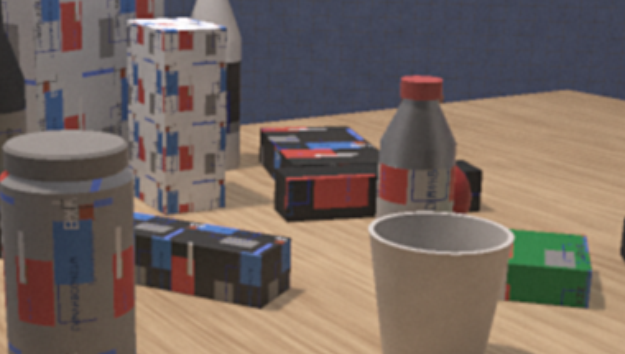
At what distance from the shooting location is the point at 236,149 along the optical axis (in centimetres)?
113.1

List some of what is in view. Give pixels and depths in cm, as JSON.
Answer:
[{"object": "box", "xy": [548, 269], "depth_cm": 75.9}]

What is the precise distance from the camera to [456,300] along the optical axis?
1.998 feet

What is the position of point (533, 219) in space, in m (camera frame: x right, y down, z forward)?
(0.201, 0.039, 0.980)

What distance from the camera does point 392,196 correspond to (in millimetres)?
780

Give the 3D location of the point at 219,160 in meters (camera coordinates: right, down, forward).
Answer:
(-0.085, -0.015, 0.973)

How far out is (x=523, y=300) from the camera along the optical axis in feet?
2.519

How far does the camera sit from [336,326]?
712 millimetres

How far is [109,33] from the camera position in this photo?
3.329ft

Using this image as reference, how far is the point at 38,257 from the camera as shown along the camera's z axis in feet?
1.871

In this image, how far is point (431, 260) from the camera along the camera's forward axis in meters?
0.600
